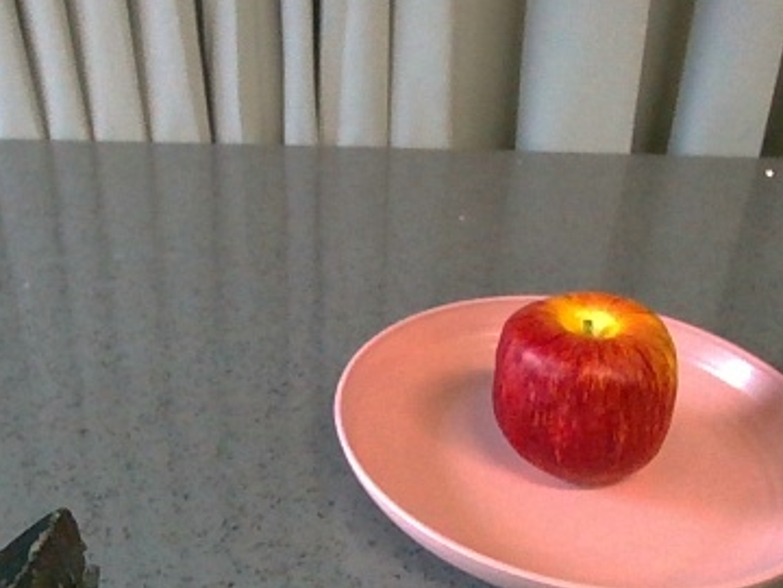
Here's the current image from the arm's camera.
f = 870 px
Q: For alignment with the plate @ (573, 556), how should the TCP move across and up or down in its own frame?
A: right: 6.9 centimetres, down: 15.0 centimetres
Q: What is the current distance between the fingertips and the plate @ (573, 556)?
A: 22.3 centimetres
